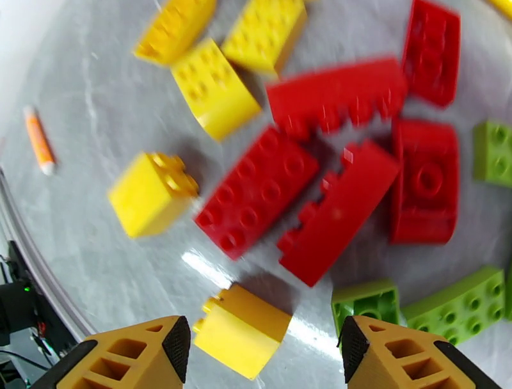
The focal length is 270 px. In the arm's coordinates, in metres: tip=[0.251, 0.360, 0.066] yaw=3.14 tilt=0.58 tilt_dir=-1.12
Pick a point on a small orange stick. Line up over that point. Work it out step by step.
Small orange stick: pixel (38, 141)
Spot straight below the gripper: (295, 287)
Gap right in the picture: about -0.265 m
Gap up in the picture: about 0.115 m
Picture right, in the arm's axes = (cos(yaw), sin(yaw)) = (cos(3.14), sin(3.14)) = (-1.000, 0.002)
Picture up, in the arm's axes = (-sin(yaw), cos(yaw)) = (-0.002, -1.000)
Move = gap right * picture right + gap up * picture up = -0.265 * (-1.000, 0.002) + 0.115 * (-0.002, -1.000) = (0.265, -0.116) m
Target = tip + move = (0.251, 0.360) + (0.265, -0.116) = (0.516, 0.244) m
Length of the move = sqrt(0.265^2 + (-0.116)^2) = 0.289 m
Lined up already (within 0.02 m)? 0.289 >= 0.02, so no
